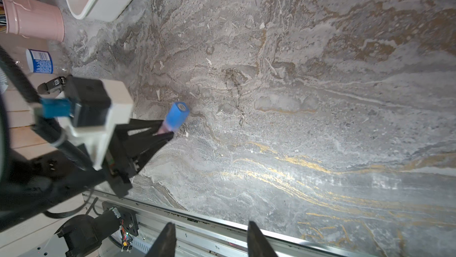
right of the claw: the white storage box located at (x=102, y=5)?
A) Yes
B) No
B
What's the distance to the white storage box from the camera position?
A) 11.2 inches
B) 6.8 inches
A
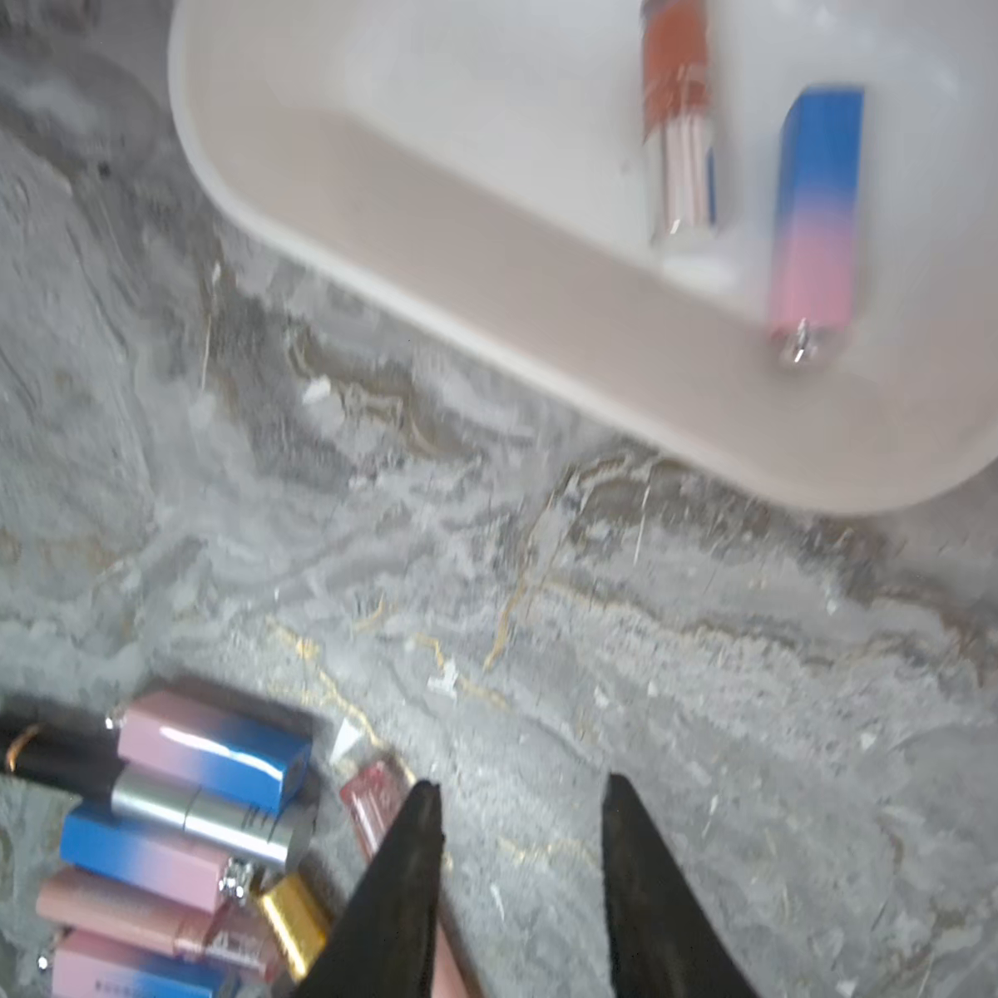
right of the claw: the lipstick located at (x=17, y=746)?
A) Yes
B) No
B
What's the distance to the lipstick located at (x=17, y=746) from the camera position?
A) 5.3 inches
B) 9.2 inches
B
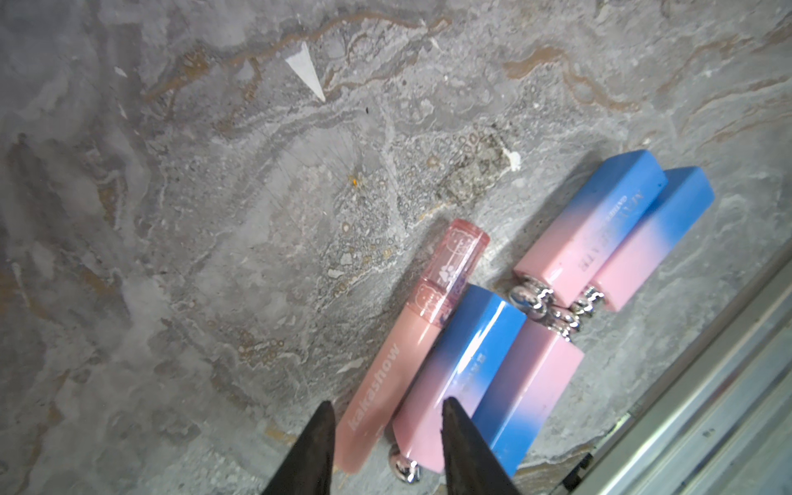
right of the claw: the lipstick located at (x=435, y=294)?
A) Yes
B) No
A
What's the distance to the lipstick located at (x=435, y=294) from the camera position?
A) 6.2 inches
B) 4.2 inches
B
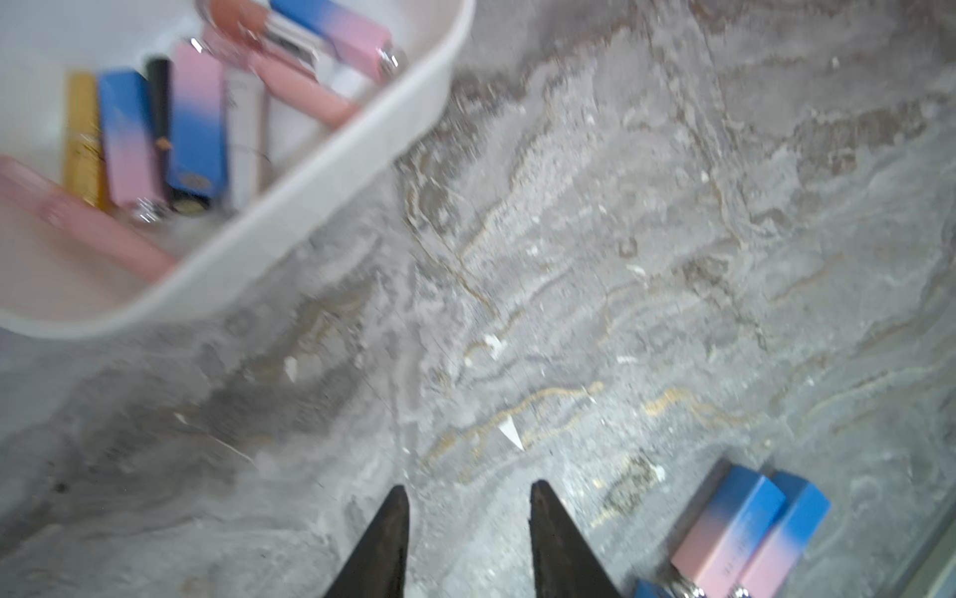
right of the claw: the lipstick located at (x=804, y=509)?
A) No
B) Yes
B
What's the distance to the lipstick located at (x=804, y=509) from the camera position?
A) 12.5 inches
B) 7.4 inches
B
